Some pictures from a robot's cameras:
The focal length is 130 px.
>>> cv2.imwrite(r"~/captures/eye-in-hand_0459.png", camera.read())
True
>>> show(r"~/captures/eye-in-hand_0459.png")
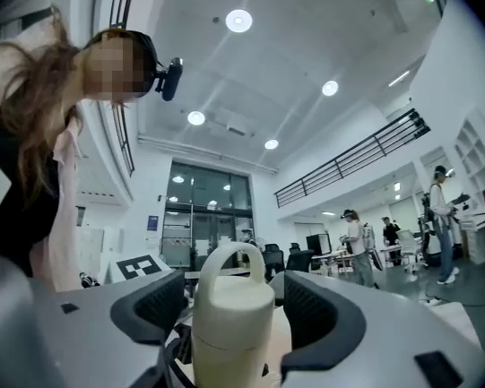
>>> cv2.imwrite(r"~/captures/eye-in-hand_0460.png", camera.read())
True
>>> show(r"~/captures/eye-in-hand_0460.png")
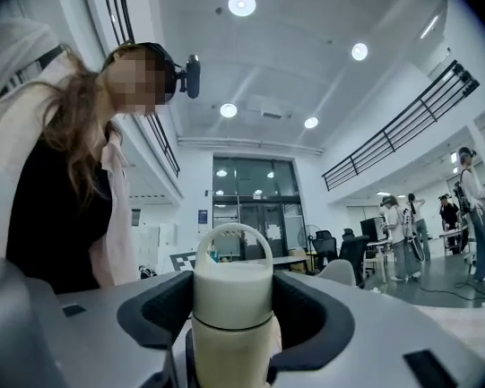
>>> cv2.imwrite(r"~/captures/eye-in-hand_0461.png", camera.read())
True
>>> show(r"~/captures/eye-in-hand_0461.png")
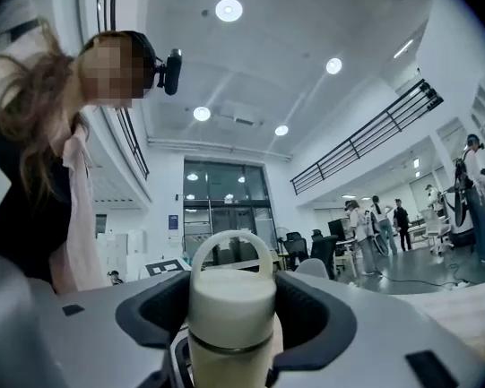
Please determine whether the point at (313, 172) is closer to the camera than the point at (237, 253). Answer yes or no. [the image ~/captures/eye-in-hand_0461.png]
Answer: No
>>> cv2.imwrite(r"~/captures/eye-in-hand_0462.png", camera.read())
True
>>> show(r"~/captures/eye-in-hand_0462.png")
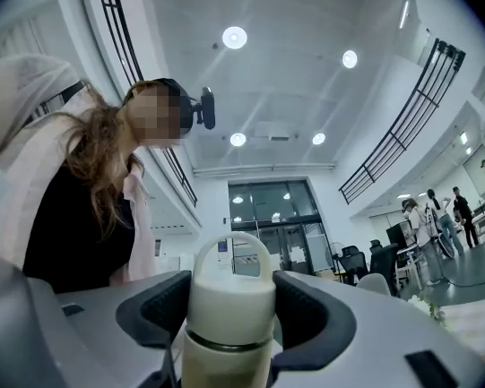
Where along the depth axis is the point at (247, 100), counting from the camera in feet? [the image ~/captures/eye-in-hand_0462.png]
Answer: 13.0 feet
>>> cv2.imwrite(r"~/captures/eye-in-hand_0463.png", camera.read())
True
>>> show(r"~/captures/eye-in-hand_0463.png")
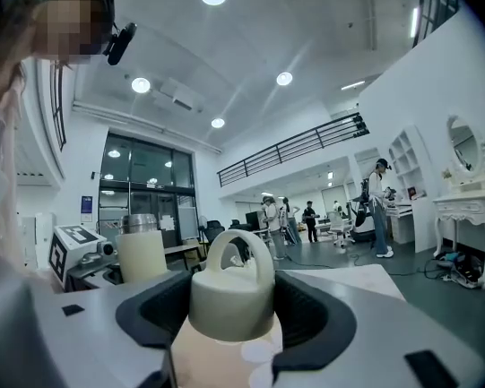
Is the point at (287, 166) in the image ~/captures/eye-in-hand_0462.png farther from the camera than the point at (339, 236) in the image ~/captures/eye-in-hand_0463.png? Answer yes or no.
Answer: Yes
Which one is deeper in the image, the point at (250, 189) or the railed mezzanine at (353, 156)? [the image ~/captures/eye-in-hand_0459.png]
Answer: The point at (250, 189)
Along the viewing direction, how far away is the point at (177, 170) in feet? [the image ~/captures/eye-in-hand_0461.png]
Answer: 15.1 feet
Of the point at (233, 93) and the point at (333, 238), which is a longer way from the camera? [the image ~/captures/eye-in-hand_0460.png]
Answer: The point at (233, 93)
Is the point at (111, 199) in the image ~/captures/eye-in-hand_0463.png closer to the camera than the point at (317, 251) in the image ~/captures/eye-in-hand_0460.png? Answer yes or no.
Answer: No
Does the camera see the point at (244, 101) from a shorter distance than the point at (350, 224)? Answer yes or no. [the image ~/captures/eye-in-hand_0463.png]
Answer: No
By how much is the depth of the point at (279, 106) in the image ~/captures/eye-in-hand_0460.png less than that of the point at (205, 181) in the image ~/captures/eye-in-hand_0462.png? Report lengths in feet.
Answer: 3.5 feet
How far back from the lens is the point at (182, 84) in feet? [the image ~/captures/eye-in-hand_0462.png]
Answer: 10.7 feet
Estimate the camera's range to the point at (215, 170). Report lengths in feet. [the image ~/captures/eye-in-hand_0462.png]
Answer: 18.2 feet
